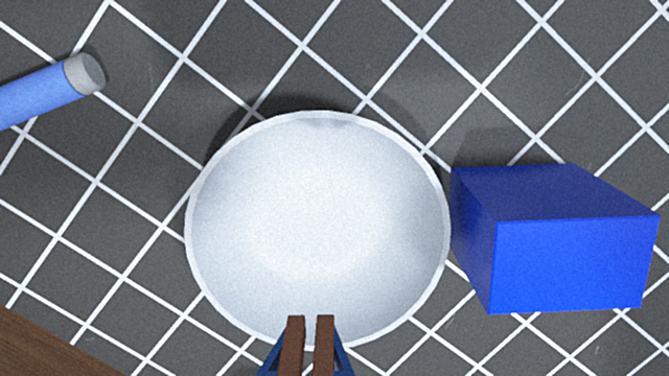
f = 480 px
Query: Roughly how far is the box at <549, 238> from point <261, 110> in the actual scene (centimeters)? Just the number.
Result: 13.9
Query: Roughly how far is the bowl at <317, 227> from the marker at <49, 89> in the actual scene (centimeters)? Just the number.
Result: 13.8
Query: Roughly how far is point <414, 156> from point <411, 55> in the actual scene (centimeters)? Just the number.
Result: 5.1
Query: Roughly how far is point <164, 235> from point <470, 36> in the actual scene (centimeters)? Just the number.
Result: 18.3
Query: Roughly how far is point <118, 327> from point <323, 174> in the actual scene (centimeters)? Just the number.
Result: 14.8
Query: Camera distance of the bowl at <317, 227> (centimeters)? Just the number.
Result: 25.1
